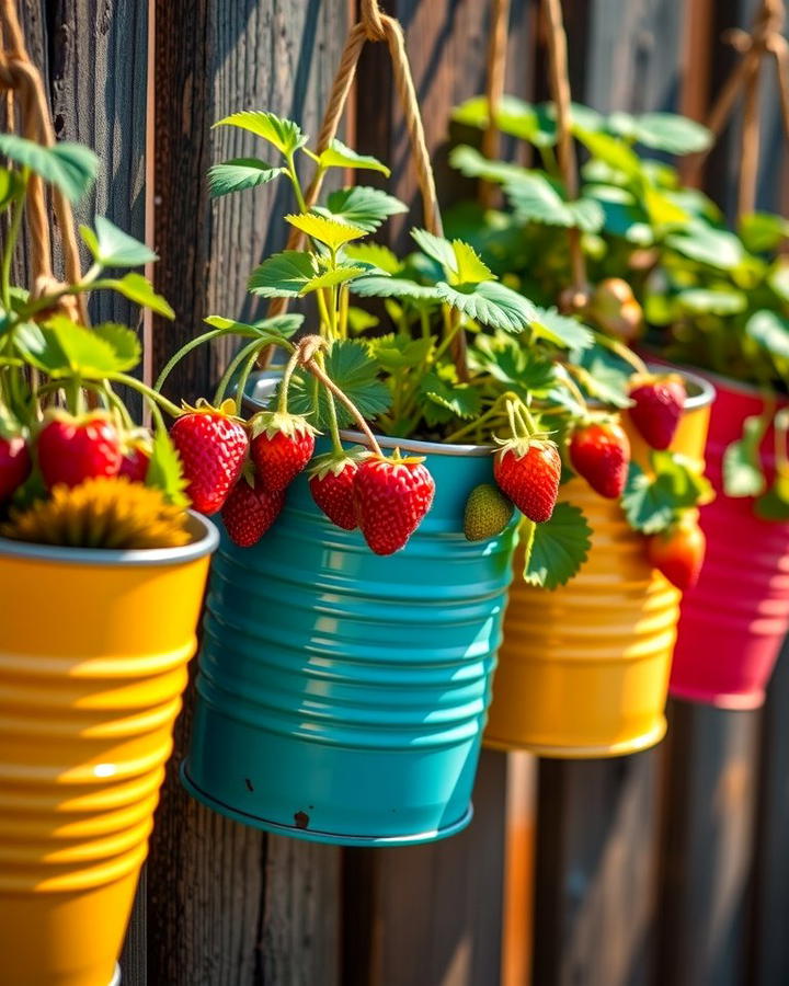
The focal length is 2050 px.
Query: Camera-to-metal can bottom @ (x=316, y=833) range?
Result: 77.9 centimeters, roughly.
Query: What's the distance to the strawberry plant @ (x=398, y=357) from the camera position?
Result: I'd estimate 78.7 centimeters.
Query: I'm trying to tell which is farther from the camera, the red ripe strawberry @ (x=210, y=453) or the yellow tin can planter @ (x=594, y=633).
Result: The yellow tin can planter, it's more distant.
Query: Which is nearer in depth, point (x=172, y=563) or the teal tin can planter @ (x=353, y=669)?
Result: Looks like point (x=172, y=563).
